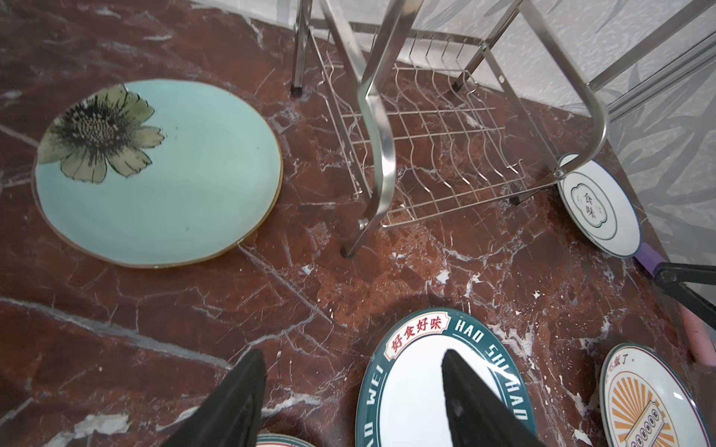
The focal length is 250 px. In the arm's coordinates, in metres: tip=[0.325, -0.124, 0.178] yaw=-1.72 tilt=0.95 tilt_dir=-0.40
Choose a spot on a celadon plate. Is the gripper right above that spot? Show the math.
Celadon plate: at (160, 163)
Spot straight below the gripper: (296, 357)
Gap right in the image ~ -0.154 m
Gap up in the image ~ 0.167 m
Image right, in the arm's axes = (cos(yaw), sin(yaw)) = (cos(-1.72), sin(-1.72)) = (-0.149, -0.989)
Image up, in the arm's axes = (-sin(yaw), cos(yaw)) = (0.989, -0.149)
Move = gap right * image right + gap up * image up = -0.154 * (-0.149, -0.989) + 0.167 * (0.989, -0.149) = (0.188, 0.127) m
New position = tip + move = (0.325, -0.124) + (0.188, 0.127) = (0.513, 0.003) m
Length of the move = sqrt(0.188**2 + 0.127**2) = 0.227 m
Lined up (within 0.02 m)? 0.227 >= 0.02, so no
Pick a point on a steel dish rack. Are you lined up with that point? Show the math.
Steel dish rack: at (421, 138)
Spot straight below the gripper: (296, 357)
Gap right in the image ~ 0.170 m
Gap up in the image ~ 0.295 m
Image right, in the arm's axes = (cos(yaw), sin(yaw)) = (cos(-1.72), sin(-1.72)) = (-0.149, -0.989)
Image up, in the arm's axes = (-sin(yaw), cos(yaw)) = (0.989, -0.149)
Move = gap right * image right + gap up * image up = 0.170 * (-0.149, -0.989) + 0.295 * (0.989, -0.149) = (0.266, -0.212) m
New position = tip + move = (0.325, -0.124) + (0.266, -0.212) = (0.591, -0.336) m
Length of the move = sqrt(0.266**2 + (-0.212)**2) = 0.340 m
Lined up (within 0.02 m)? 0.340 >= 0.02, so no
